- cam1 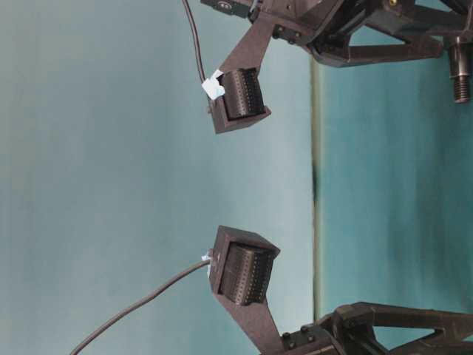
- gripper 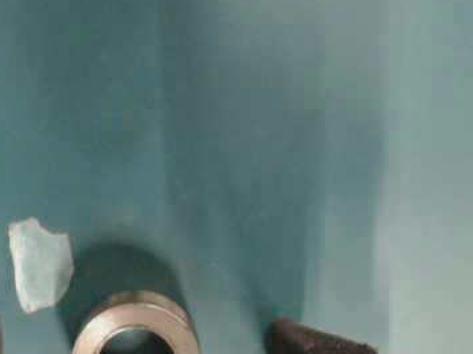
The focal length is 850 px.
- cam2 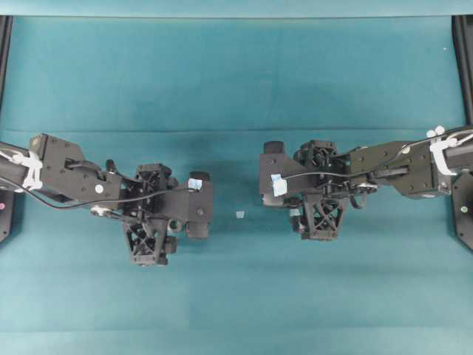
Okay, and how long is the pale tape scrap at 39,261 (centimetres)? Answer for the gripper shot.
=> 1.8 centimeters
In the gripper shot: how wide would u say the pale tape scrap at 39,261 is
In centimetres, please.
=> 1.2 centimeters
